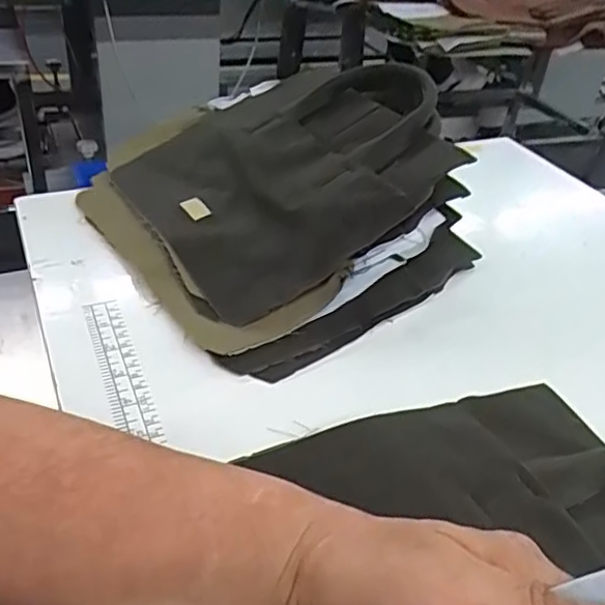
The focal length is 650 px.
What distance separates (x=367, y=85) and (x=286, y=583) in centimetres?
46.2

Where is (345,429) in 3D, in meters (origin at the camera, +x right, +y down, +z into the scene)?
(0.024, 0.070, 0.357)

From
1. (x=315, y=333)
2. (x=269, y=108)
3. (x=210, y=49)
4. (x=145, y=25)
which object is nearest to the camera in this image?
(x=315, y=333)

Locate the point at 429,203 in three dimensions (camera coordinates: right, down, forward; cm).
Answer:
(9.1, -7.1, 46.5)

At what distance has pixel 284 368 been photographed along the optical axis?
403mm

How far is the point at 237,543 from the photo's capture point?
0.787ft

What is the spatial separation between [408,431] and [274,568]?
5.62 inches

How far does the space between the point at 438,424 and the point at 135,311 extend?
214 millimetres

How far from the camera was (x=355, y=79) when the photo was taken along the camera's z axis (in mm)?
578

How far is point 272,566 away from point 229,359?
0.18 meters

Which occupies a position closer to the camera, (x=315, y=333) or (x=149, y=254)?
(x=315, y=333)

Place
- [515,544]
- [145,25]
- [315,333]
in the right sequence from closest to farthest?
[515,544] < [315,333] < [145,25]

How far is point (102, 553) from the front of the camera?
0.776ft

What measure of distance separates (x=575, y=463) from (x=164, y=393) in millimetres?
233

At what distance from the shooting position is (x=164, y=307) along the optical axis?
44.5 cm

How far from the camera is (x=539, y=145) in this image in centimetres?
227.6

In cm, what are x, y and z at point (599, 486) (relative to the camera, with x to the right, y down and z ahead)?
(15.5, 9.6, 33.7)

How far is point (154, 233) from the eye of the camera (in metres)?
0.49

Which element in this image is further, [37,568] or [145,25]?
[145,25]

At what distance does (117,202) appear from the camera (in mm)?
539

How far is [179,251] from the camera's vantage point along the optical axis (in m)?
0.47

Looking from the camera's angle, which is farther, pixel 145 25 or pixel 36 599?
pixel 145 25

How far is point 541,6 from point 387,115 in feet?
5.75
